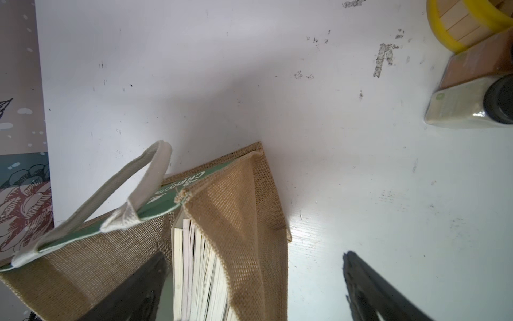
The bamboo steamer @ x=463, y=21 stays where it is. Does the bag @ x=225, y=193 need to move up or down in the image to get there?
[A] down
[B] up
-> B
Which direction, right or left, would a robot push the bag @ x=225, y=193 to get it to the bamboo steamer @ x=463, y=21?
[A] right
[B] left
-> A
